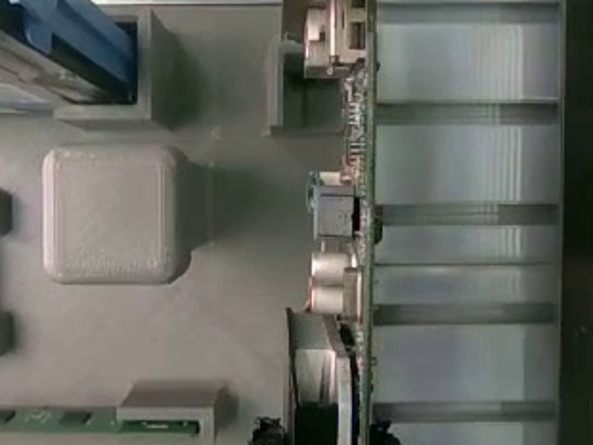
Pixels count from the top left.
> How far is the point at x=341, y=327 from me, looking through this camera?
Its depth is about 14.9 cm.
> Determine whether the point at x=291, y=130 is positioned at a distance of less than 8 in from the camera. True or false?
False
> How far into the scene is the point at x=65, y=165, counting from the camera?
Somewhere near 15.3 cm.
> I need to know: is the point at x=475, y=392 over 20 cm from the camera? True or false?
True
